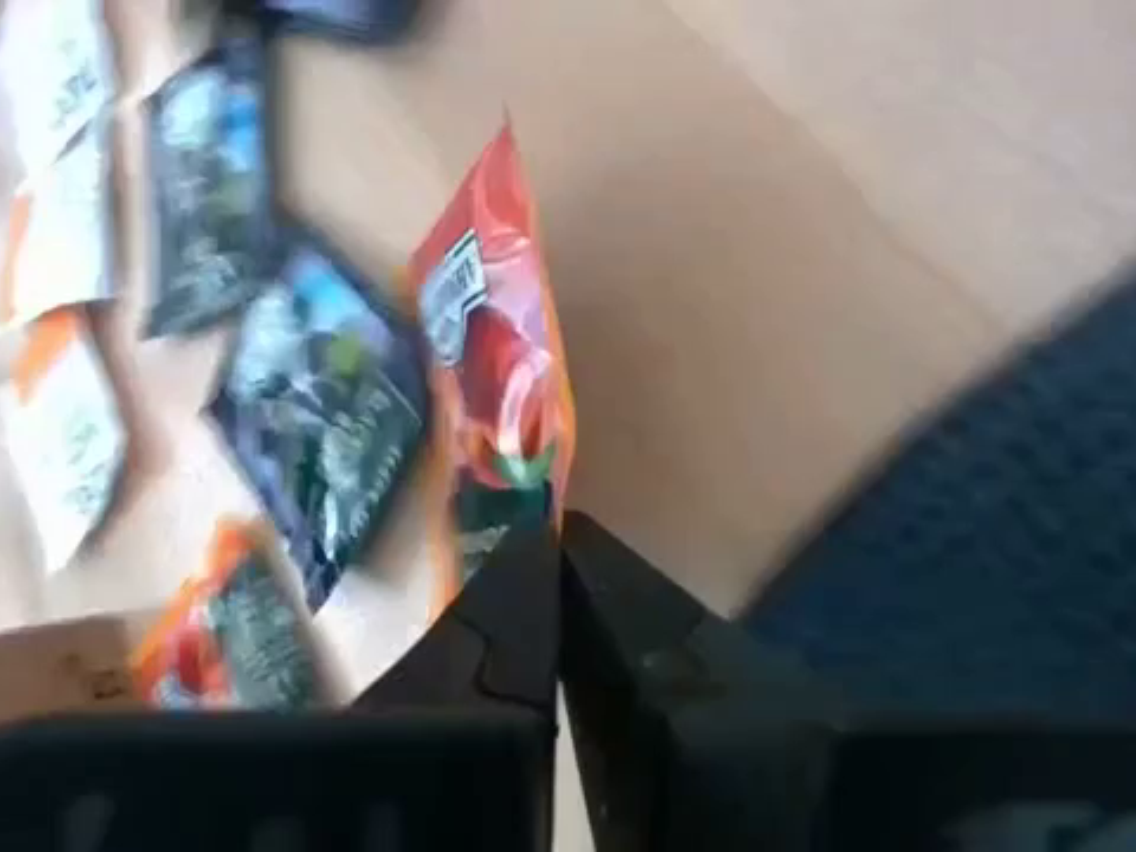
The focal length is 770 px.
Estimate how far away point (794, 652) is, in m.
0.108
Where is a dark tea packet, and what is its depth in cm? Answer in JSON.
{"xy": [211, 173], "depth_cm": 21.0}
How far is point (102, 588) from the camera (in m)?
0.258
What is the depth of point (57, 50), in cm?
28.2
